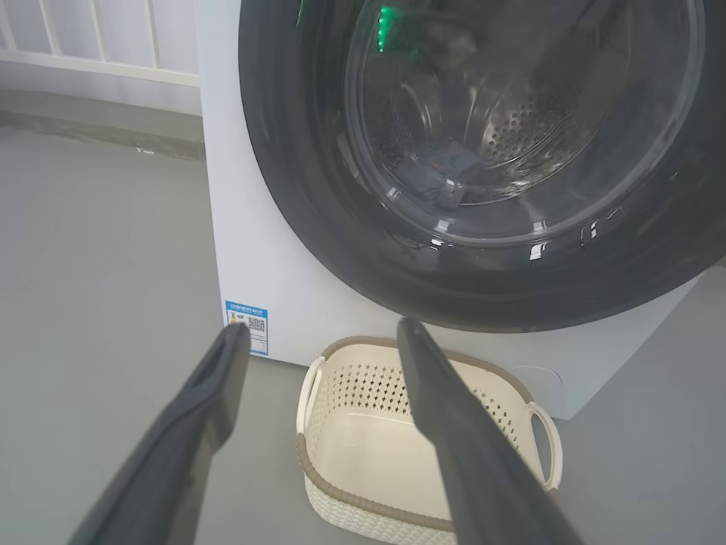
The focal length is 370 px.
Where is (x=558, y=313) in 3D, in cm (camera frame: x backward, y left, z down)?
(-40.9, -20.8, 4.4)

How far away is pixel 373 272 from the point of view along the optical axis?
42.0 cm

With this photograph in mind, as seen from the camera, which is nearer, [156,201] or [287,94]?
[287,94]

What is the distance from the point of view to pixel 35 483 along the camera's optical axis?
0.396 m

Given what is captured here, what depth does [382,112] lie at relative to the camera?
0.372 metres

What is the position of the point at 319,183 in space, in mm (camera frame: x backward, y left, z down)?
(-376, 45, -91)

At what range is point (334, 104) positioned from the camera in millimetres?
356

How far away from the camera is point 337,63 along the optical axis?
0.337 m

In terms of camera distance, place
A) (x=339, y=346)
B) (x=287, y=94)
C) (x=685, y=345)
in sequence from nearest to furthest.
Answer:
(x=287, y=94)
(x=339, y=346)
(x=685, y=345)

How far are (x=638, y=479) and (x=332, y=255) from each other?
541mm

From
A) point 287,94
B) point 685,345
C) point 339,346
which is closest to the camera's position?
point 287,94

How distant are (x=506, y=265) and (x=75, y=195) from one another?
961mm

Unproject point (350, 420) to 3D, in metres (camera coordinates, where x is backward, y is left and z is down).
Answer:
(-0.551, 0.019, 0.220)

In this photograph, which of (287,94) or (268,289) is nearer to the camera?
(287,94)

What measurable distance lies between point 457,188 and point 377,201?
89 millimetres

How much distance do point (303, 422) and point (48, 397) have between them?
0.392 meters

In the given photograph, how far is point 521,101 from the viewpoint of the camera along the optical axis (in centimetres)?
35.3

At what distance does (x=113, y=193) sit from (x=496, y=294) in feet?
2.961

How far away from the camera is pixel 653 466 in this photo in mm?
561

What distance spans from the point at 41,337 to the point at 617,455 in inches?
35.99

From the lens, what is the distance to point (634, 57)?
0.309 m

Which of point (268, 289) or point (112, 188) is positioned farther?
point (112, 188)

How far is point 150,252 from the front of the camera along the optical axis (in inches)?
29.43
